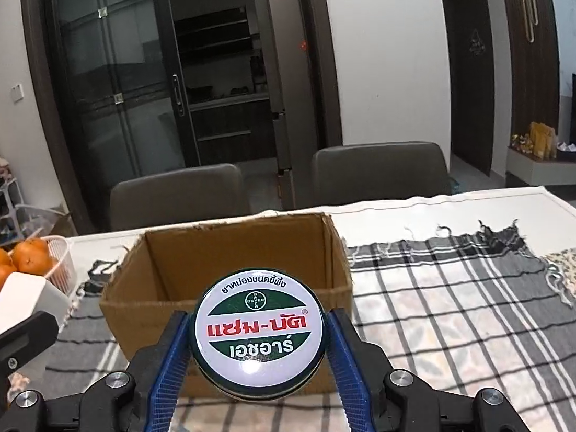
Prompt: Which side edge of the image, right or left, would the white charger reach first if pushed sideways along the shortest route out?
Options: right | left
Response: left

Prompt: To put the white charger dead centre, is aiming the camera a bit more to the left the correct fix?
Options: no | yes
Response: yes

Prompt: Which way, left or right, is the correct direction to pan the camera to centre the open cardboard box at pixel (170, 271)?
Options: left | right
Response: left

